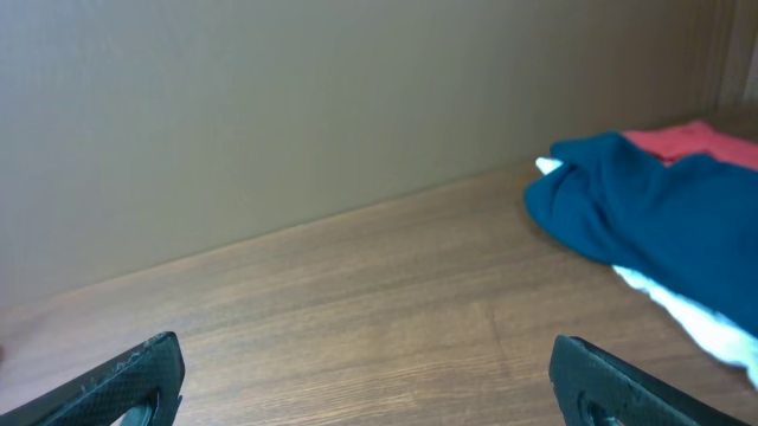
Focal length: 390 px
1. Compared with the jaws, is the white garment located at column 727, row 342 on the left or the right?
Right.
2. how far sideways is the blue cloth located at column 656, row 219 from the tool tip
23.9 centimetres to the right.
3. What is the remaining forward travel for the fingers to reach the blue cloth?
About 22.3 centimetres.
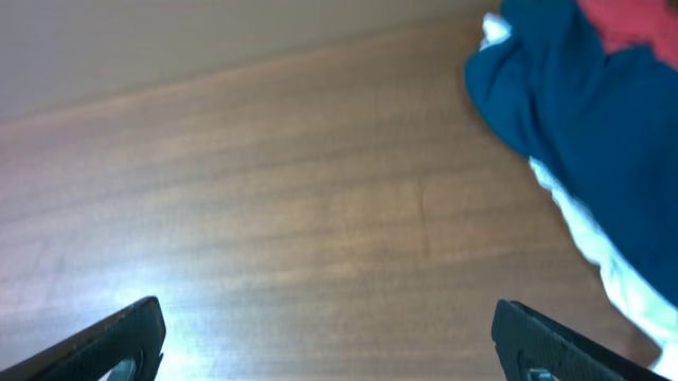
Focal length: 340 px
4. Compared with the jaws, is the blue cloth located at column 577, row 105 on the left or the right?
Right.
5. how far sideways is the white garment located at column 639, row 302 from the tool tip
23.9 centimetres to the right.
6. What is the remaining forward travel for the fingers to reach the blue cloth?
About 26.7 centimetres.
